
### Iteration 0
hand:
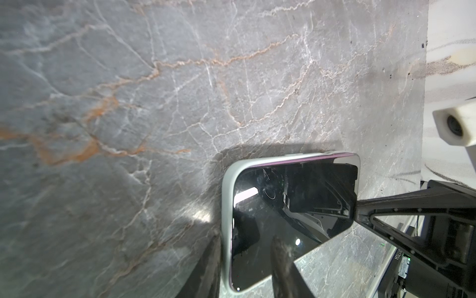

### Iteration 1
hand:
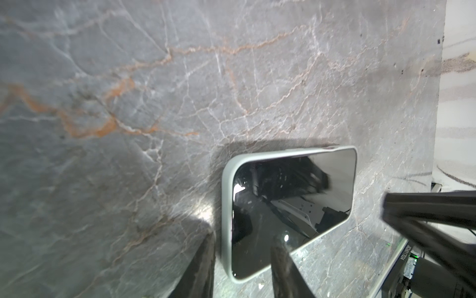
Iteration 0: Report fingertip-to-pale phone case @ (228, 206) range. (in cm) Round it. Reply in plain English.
Distance from the fingertips to the pale phone case @ (228, 206): 2 centimetres.
